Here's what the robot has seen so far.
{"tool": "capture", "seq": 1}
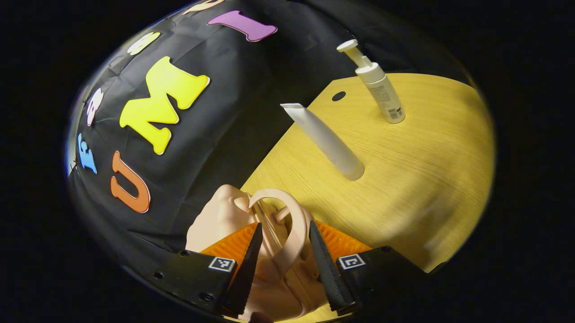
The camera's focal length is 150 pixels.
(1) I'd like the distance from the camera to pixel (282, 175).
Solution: 37.2 centimeters
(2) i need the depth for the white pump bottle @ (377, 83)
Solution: 15.2 centimeters
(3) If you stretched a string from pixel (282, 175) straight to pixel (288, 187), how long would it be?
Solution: 5.3 centimeters
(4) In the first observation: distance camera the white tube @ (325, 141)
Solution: 16.0 centimeters
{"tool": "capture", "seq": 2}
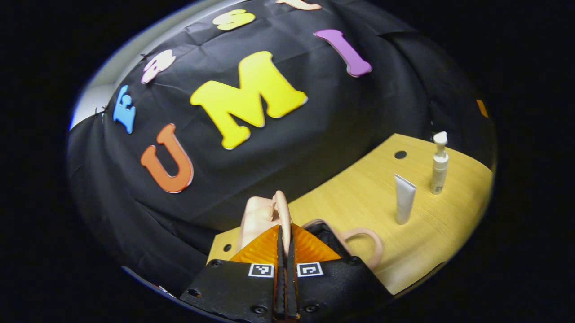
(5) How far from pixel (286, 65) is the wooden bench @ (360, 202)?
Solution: 57.5 centimeters
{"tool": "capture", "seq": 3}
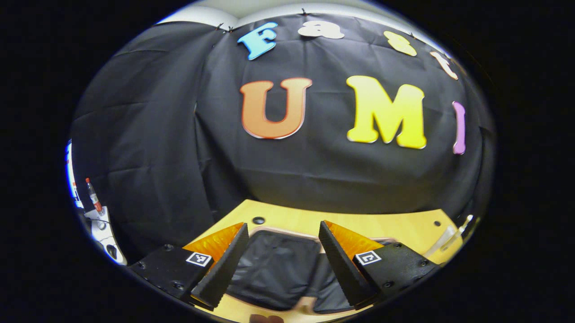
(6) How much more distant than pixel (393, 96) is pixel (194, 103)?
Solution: 12.3 centimeters
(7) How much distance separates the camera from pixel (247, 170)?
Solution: 59.0 centimeters
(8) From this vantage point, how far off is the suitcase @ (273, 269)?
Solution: 22.9 centimeters
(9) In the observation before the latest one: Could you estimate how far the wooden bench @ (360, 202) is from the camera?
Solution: 37.7 centimeters
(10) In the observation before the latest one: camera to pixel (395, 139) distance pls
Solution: 49.9 centimeters
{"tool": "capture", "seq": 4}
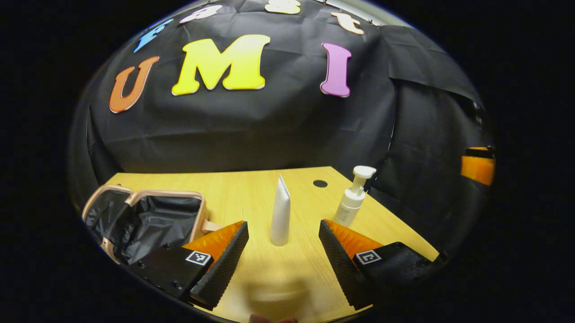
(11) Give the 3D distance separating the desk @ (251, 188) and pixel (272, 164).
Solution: 16.0 centimeters
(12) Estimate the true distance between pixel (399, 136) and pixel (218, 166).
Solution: 84.1 centimeters
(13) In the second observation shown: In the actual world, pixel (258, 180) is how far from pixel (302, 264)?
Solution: 48.5 centimeters
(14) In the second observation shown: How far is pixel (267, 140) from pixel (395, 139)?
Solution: 56.0 centimeters
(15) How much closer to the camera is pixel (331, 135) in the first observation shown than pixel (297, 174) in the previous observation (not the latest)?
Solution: 38.3 centimeters
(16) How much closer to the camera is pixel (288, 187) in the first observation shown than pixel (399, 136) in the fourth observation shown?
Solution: 21.1 centimeters
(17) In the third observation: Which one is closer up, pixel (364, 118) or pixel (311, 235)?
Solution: pixel (311, 235)
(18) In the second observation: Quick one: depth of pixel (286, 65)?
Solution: 39.2 centimeters
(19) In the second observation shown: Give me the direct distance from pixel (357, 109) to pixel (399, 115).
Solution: 27.2 centimeters
